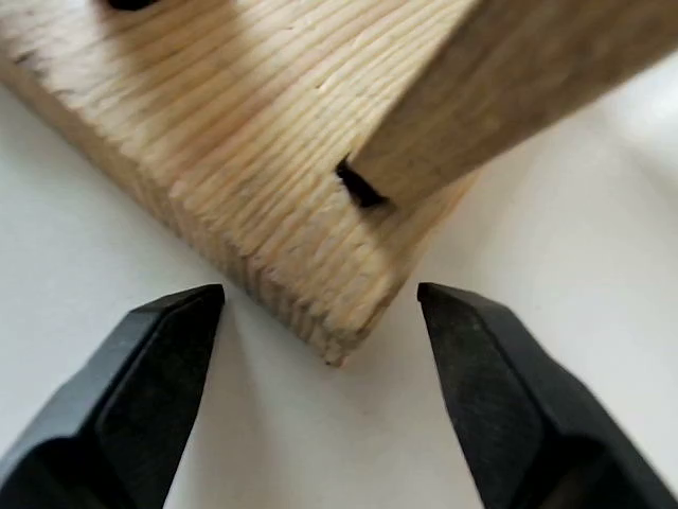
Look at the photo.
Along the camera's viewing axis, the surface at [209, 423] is 8 cm out.
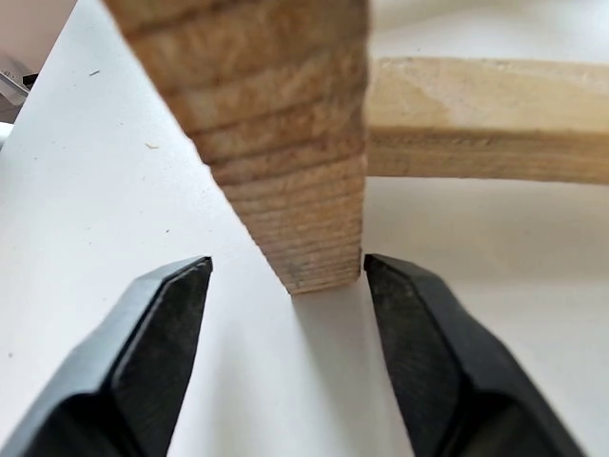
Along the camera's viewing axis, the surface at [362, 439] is 8 cm out.
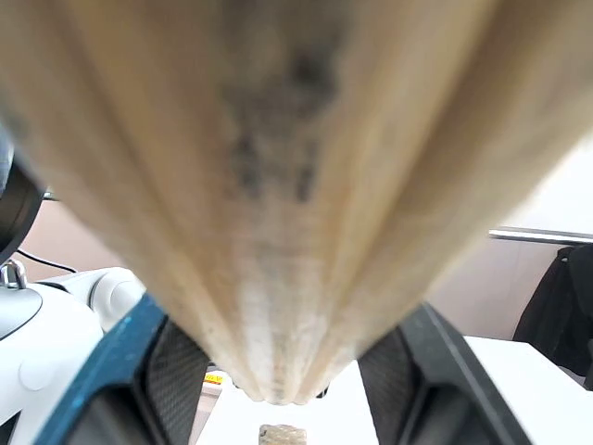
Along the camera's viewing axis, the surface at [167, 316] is 6 cm out.
